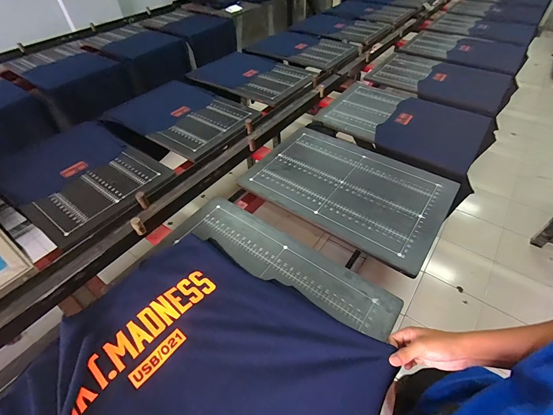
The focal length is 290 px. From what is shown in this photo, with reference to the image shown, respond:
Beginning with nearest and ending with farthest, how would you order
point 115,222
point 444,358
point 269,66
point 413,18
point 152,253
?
point 444,358 < point 152,253 < point 115,222 < point 269,66 < point 413,18

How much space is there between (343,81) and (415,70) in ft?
1.381

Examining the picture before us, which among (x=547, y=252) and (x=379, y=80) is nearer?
(x=379, y=80)

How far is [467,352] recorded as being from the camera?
0.464 metres

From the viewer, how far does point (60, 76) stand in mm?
1885

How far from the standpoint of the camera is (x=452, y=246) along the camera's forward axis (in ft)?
6.140

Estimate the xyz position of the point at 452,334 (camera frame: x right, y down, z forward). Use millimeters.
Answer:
(295, 213, 480)

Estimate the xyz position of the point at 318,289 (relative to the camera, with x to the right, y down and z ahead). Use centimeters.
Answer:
(10.0, 19.7, 68.6)

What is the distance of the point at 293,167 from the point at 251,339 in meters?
0.598

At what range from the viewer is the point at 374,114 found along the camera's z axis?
1.252 metres

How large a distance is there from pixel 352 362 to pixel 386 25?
242.7 cm

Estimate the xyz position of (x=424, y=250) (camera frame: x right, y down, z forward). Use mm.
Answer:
(396, 116, 764)

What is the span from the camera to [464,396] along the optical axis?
19.15 inches

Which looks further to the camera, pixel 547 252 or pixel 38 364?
pixel 547 252

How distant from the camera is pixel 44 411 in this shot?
0.528 metres

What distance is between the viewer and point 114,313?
2.146 ft

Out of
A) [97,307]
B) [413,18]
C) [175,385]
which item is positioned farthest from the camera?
[413,18]

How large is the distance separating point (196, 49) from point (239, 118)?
168.5 cm

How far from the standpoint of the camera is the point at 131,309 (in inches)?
25.98

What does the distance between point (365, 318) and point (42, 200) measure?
1041 millimetres

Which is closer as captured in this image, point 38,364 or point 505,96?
point 38,364

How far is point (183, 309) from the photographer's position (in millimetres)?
653

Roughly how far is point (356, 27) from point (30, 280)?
2419 millimetres
